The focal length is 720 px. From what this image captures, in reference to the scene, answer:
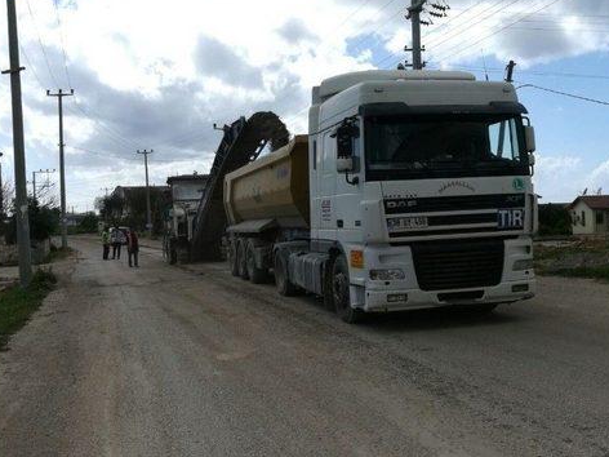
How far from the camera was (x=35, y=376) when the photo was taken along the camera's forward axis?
8462mm

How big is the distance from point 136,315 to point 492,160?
729 cm

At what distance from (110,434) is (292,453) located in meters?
1.65

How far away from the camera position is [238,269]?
69.5 feet

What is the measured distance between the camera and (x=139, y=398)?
7045 mm

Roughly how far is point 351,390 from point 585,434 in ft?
7.63

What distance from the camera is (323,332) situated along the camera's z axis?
10.6 m

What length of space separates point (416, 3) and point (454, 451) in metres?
29.3

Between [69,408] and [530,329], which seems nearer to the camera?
[69,408]

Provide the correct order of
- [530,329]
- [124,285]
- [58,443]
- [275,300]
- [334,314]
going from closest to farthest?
[58,443], [530,329], [334,314], [275,300], [124,285]

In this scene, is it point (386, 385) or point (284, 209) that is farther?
point (284, 209)

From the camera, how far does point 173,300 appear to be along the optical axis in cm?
1608

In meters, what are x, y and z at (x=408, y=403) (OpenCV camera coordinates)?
(0.92, 1.55, 6.40)

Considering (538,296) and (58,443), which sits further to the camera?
(538,296)

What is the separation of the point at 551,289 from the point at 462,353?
711 cm

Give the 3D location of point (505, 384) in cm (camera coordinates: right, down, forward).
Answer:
(190, 148, 687)

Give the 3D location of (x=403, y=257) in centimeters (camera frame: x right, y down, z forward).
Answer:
(135, 40, 993)

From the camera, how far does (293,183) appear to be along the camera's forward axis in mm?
14478

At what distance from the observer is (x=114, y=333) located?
11.5 metres

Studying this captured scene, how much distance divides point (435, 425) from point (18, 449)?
3.27 meters

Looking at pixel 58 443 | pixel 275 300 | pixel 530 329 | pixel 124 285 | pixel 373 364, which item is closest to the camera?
pixel 58 443

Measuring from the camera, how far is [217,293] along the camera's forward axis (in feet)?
55.9

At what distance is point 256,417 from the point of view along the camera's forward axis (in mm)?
6173
